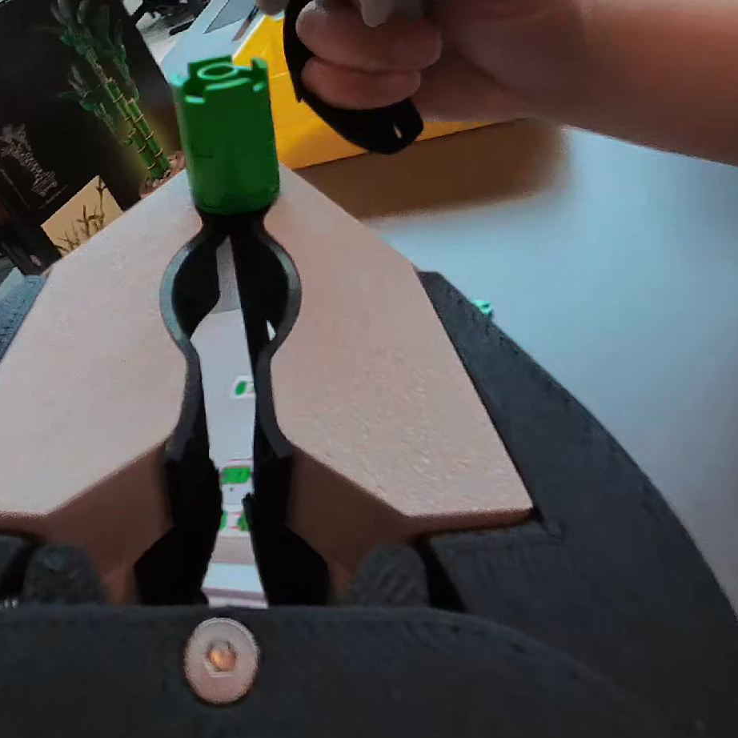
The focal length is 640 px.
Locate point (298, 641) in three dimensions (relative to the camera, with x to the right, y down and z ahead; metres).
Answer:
(-0.007, 0.021, 0.058)

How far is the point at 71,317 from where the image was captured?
0.083m

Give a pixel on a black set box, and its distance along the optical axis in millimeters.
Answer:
(46, 108), 413 millimeters

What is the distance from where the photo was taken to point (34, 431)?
2.77 inches

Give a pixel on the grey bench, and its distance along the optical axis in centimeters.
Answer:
(637, 316), 37.7 centimeters

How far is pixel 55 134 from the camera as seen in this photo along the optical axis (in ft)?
1.387

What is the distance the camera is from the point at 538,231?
1.455ft

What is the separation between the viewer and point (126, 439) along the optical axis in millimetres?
72

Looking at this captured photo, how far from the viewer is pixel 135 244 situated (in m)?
0.095

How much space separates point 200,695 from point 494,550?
0.030 m

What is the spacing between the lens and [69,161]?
0.437 metres

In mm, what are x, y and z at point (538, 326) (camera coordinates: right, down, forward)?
(89, -30, 392)

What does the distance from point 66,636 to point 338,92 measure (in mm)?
186

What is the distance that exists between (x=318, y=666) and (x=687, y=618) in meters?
0.033

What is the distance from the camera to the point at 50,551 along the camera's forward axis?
62 mm
